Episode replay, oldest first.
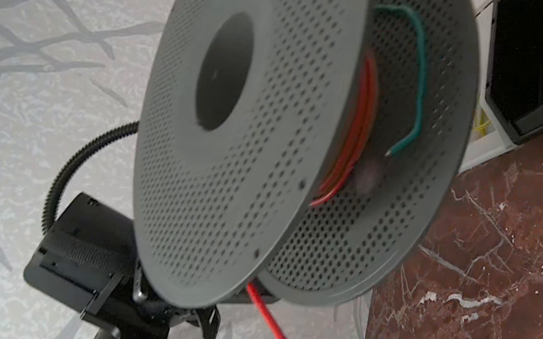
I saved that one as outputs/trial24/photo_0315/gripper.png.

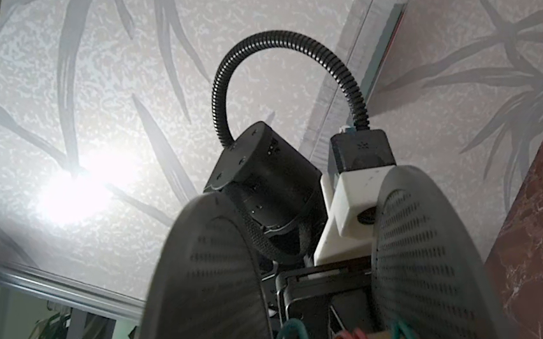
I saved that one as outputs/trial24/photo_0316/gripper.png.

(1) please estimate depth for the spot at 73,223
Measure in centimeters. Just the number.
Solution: 94.3
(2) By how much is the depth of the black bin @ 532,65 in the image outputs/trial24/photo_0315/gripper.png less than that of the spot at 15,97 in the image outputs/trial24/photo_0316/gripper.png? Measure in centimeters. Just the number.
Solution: 40.0
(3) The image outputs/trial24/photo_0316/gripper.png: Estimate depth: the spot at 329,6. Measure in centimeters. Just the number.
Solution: 75.5
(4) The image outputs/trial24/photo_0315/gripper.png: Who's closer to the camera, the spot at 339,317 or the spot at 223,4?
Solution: spot at 223,4
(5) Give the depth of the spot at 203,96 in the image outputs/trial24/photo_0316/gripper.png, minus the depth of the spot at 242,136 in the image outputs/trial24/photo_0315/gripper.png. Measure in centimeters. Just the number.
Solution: 64.9
